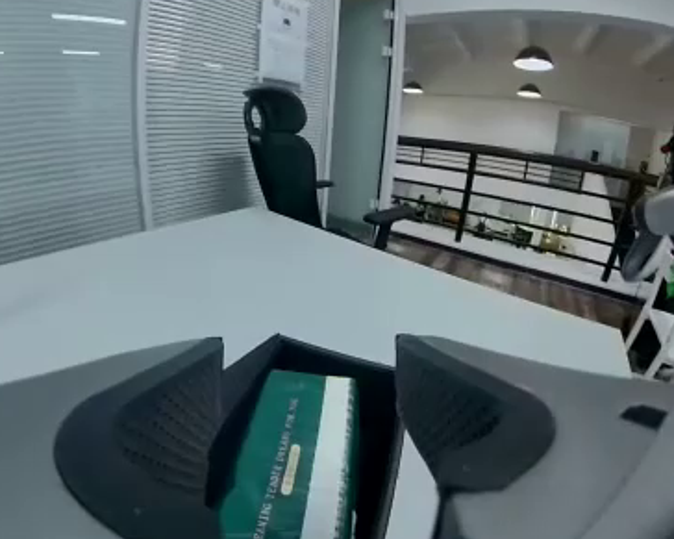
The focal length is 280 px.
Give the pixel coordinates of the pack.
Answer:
(291, 476)

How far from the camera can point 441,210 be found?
2815mm

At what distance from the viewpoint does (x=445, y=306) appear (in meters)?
0.480

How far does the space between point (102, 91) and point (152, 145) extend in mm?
249

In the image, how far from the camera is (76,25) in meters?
0.402

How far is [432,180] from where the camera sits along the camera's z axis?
2875 millimetres

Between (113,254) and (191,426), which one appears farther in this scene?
(113,254)

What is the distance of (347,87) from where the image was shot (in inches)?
77.28

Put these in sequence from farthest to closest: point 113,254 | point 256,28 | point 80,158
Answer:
point 256,28 > point 80,158 > point 113,254

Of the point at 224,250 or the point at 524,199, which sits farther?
the point at 524,199

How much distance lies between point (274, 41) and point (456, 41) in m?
2.887

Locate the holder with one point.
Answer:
[374,513]

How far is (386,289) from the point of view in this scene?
0.520m

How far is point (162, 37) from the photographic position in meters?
0.624

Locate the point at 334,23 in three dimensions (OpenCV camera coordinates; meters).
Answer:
(0.012, -1.412, 1.224)

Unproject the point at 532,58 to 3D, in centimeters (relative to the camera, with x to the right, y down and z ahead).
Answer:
(210.7, -203.7, 206.0)

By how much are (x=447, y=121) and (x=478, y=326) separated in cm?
368.6

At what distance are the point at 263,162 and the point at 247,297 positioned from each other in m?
0.717

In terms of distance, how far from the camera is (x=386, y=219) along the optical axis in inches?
39.39
